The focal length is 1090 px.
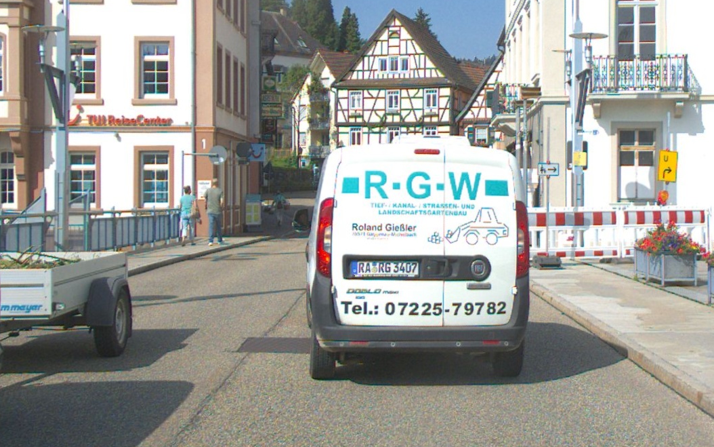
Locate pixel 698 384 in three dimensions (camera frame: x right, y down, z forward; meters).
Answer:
(2.54, 1.15, 8.00)

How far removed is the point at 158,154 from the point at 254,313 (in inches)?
970

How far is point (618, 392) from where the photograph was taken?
8306mm

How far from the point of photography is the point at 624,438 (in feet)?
22.2

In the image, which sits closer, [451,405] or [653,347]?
[451,405]

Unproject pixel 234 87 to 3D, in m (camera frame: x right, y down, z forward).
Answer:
(-4.73, -5.05, 43.29)

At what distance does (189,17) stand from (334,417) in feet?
102

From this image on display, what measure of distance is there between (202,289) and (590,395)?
10304 mm

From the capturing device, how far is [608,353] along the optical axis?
10.3 meters

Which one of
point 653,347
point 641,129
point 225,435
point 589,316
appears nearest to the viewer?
point 225,435

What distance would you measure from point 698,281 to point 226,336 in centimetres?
770

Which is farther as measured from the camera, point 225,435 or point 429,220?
point 429,220

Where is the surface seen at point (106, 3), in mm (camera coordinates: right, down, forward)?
(-8337, -7037, 37425)

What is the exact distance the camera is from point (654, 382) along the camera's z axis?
28.9ft

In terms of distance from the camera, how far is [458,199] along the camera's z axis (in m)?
8.34

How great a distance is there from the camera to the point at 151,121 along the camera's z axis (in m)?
37.4

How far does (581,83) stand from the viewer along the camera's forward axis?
2256 centimetres

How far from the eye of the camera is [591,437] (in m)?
6.77

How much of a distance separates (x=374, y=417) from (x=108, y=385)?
7.71 ft

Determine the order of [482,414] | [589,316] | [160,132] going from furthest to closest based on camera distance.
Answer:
[160,132]
[589,316]
[482,414]

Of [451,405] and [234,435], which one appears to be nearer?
[234,435]

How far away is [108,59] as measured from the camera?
37.5 metres

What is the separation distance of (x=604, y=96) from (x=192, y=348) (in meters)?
17.7
